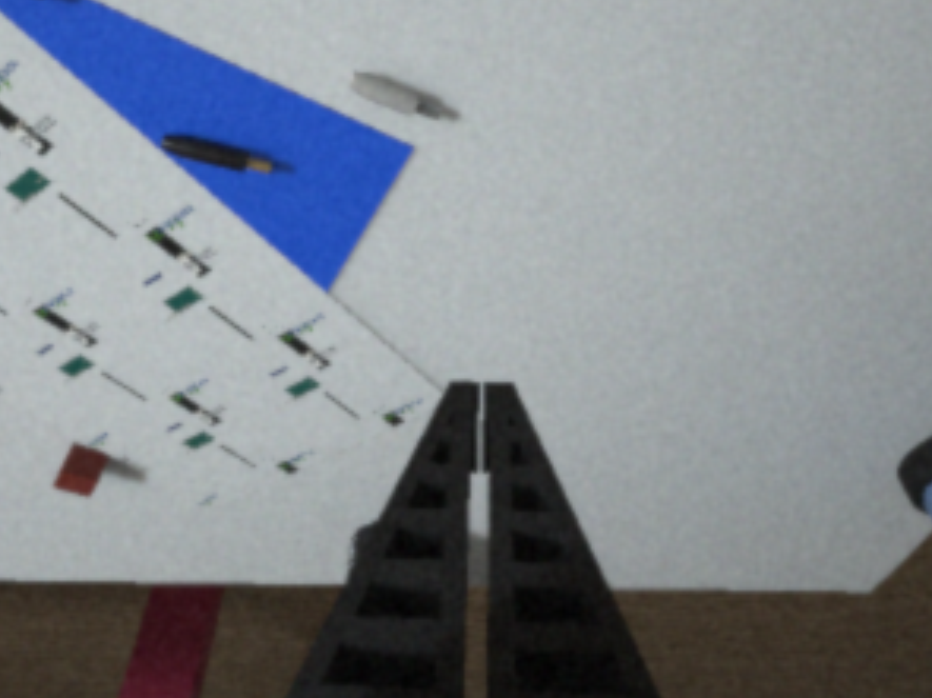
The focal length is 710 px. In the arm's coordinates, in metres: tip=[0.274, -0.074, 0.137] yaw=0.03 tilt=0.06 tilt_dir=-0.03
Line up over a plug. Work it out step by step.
Plug: at (393, 96)
Where the gripper would land: (461, 5)
Gap right in the picture: about -0.028 m
Gap up in the picture: about -0.033 m
Picture right, in the arm's axes = (cos(yaw), sin(yaw)) = (cos(0.03), sin(0.03)) = (1.000, 0.030)
Picture up, in the arm's axes = (-sin(yaw), cos(yaw)) = (-0.030, 1.000)
Move = gap right * picture right + gap up * picture up = -0.028 * (1.000, 0.030) + (-0.033) * (-0.030, 1.000) = (-0.027, -0.034) m
Goal = tip + move = (0.274, -0.074) + (-0.027, -0.034) = (0.247, -0.108) m
Length of the move = sqrt((-0.027)^2 + (-0.034)^2) = 0.043 m
Lined up already (within 0.02 m)? 0.043 >= 0.02, so no
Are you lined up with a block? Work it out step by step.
Block: at (80, 469)
Where the gripper would land: (461, 5)
Gap right in the picture: about -0.241 m
Gap up in the picture: about -0.283 m
Picture right, in the arm's axes = (cos(yaw), sin(yaw)) = (cos(0.03), sin(0.03)) = (1.000, 0.030)
Picture up, in the arm's axes = (-sin(yaw), cos(yaw)) = (-0.030, 1.000)
Move = gap right * picture right + gap up * picture up = -0.241 * (1.000, 0.030) + (-0.283) * (-0.030, 1.000) = (-0.233, -0.290) m
Goal = tip + move = (0.274, -0.074) + (-0.233, -0.290) = (0.041, -0.364) m
Length of the move = sqrt((-0.233)^2 + (-0.290)^2) = 0.372 m
Lined up (within 0.02 m)? 0.372 >= 0.02, so no
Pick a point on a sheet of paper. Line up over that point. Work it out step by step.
Sheet of paper: at (86, 279)
Where the gripper would land: (461, 5)
Gap right in the picture: about -0.190 m
Gap up in the picture: about -0.136 m
Picture right, in the arm's axes = (cos(yaw), sin(yaw)) = (cos(0.03), sin(0.03)) = (1.000, 0.030)
Picture up, in the arm's axes = (-sin(yaw), cos(yaw)) = (-0.030, 1.000)
Move = gap right * picture right + gap up * picture up = -0.190 * (1.000, 0.030) + (-0.136) * (-0.030, 1.000) = (-0.186, -0.142) m
Goal = tip + move = (0.274, -0.074) + (-0.186, -0.142) = (0.088, -0.216) m
Length of the move = sqrt((-0.186)^2 + (-0.142)^2) = 0.234 m
Lined up already (within 0.02 m)? 0.234 >= 0.02, so no
